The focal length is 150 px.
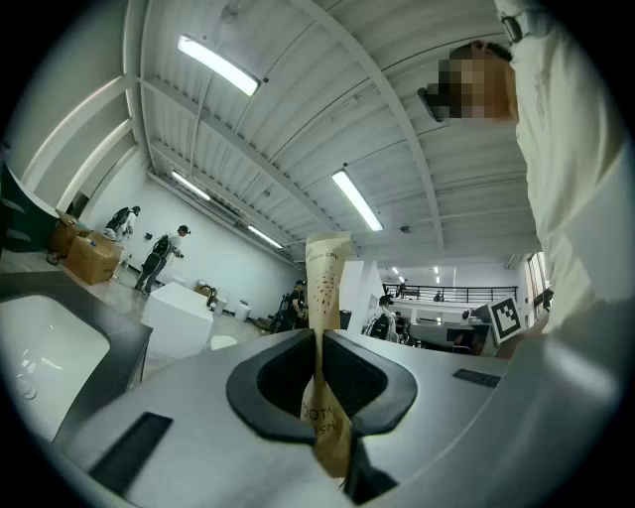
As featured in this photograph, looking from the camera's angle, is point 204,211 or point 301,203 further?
point 204,211

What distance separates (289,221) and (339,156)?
7.822 feet

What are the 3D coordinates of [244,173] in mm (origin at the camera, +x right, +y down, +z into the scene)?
(-1486, -1646, 2654)

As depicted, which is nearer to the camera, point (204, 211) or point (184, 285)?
point (184, 285)

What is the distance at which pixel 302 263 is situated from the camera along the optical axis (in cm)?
608.3

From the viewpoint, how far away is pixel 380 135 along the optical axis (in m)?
1.374

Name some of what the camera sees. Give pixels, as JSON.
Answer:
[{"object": "pouch", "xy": [326, 289]}]

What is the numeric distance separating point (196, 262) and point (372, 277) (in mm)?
5205

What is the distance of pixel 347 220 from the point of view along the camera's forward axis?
3.053 metres

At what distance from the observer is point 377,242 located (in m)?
3.437

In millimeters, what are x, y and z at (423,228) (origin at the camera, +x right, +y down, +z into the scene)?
(1956, -473, 2439)

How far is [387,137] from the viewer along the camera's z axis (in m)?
1.362

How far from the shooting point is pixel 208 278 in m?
4.253

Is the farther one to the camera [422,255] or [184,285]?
[184,285]

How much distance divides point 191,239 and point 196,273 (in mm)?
1087

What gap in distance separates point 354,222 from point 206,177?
374.5 cm

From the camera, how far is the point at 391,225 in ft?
8.881

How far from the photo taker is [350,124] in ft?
4.510
